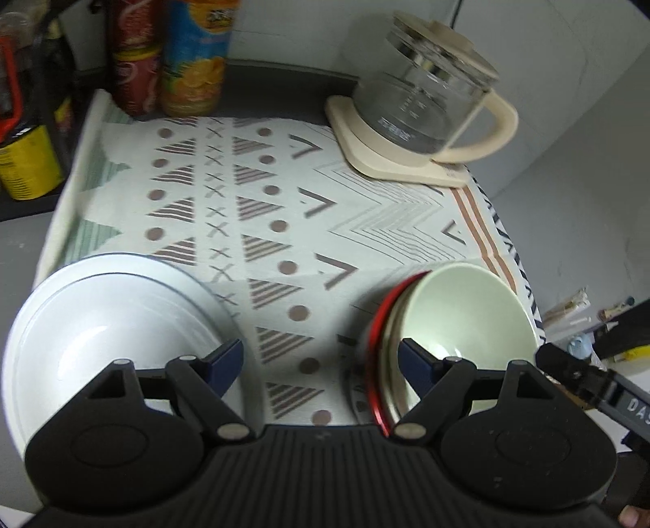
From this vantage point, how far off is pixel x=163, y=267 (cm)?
The range from the camera to pixel x=163, y=267 is 20 cm.
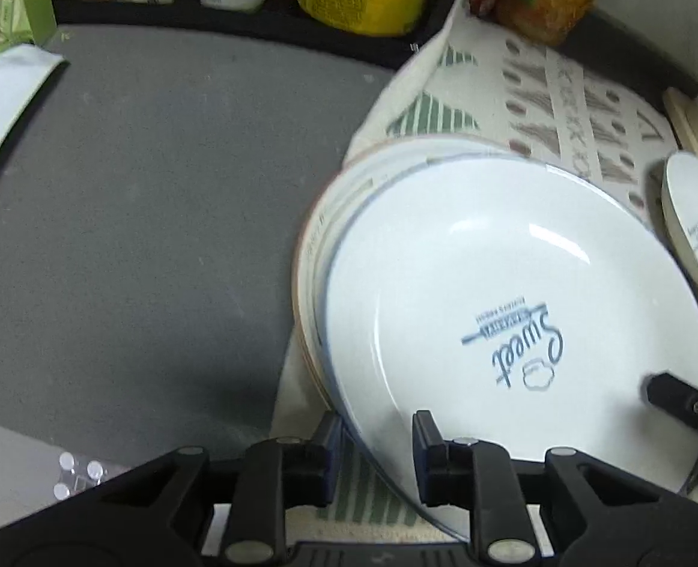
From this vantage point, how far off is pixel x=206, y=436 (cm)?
The range from the camera to pixel x=206, y=436 is 19 cm.
